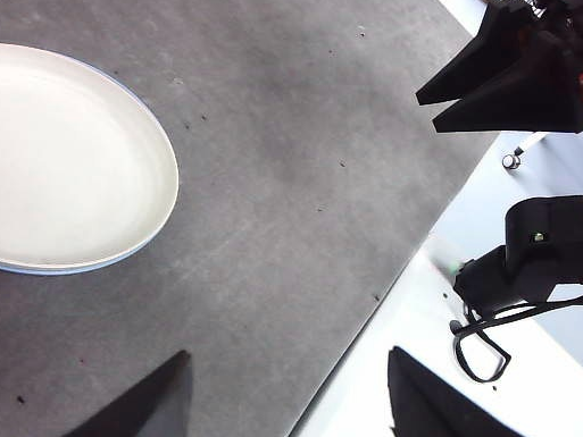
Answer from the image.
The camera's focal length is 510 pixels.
> Straight-line distance, gripper fingertips to the white plate seen at [34, 154] in m? Return JSON.
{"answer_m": 0.354}
